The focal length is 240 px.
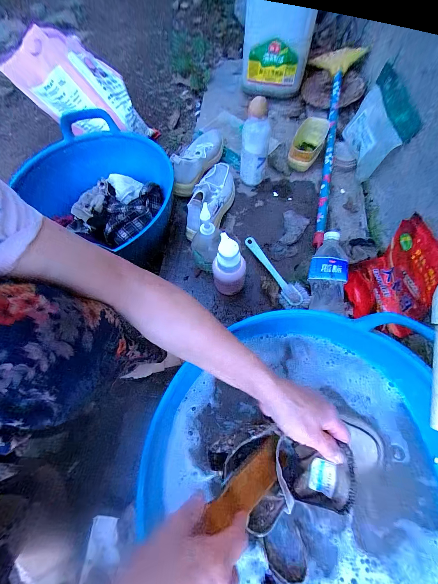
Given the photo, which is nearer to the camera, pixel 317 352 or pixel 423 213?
pixel 317 352

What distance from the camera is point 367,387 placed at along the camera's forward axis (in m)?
0.353

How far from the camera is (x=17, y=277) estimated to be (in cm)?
16.3

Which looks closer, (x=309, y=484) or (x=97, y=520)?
(x=309, y=484)

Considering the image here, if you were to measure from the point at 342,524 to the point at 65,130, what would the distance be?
3.094 ft

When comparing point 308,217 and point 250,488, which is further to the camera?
point 308,217

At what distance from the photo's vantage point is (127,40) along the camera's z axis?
1101mm

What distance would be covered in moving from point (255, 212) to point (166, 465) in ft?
1.883

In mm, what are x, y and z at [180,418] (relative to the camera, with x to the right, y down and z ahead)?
(-54, 179, 334)

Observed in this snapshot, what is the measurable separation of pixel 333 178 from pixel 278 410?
0.631 meters

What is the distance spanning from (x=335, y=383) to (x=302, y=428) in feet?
0.483

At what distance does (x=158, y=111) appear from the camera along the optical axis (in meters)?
0.936

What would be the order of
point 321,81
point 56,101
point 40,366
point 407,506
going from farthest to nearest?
point 321,81 > point 56,101 > point 407,506 > point 40,366

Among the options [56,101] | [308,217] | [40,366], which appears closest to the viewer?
[40,366]

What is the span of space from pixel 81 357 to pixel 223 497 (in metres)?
0.222

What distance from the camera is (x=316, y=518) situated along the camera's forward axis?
297 mm

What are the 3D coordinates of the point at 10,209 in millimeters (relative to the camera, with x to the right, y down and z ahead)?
(-140, -55, 159)

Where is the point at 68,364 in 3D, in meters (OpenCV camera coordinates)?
(-0.103, 0.050, 0.161)

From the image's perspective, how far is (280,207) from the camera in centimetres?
63.3

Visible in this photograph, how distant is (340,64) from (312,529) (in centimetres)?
117.0

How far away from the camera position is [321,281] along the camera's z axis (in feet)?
1.613

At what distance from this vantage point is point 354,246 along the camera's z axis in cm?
57.2

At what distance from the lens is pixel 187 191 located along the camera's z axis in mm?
642
